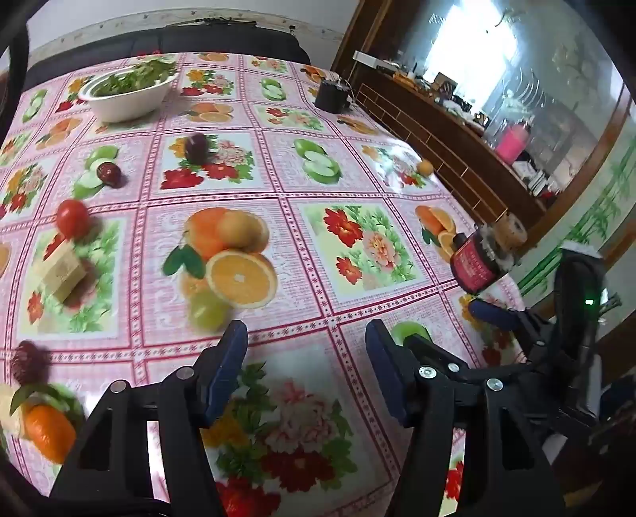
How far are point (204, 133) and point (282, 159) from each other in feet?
0.35

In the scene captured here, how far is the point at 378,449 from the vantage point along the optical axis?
0.346 ft

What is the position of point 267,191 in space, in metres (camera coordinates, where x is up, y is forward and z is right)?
(0.061, 0.208, -0.034)

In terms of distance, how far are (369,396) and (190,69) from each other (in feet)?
1.78

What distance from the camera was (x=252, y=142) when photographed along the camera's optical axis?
0.25 metres

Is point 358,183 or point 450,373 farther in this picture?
point 358,183

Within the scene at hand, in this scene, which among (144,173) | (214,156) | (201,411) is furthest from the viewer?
(214,156)

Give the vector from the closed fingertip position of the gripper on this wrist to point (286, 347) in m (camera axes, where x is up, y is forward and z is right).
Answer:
(-0.016, 0.006, -0.011)

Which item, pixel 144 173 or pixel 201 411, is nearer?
pixel 201 411

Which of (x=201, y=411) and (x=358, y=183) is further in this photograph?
(x=358, y=183)

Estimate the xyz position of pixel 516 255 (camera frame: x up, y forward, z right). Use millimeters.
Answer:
(5, 157, 185)

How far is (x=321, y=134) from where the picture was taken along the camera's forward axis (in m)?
0.29

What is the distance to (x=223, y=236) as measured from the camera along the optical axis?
17.2 centimetres

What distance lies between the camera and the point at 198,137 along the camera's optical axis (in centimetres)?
20.7

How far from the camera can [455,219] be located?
25.6 cm

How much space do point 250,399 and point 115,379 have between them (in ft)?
0.27

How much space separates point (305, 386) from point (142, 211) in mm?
181

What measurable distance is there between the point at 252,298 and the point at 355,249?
89 millimetres

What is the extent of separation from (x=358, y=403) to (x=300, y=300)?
0.07m

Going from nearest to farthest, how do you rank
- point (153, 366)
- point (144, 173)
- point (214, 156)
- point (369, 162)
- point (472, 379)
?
point (472, 379) → point (153, 366) → point (144, 173) → point (214, 156) → point (369, 162)

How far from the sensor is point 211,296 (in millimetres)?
144

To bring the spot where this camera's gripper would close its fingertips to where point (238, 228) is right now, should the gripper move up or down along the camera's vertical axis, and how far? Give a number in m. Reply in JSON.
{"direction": "up", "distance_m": 0.059}

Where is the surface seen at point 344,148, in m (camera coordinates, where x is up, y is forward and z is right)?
(0.140, 0.281, 0.047)

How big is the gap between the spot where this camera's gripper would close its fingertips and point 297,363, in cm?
2.4

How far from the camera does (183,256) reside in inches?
6.12

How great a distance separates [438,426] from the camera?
0.162ft

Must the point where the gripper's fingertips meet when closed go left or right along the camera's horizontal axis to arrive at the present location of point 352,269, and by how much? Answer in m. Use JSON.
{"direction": "right", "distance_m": 0.034}
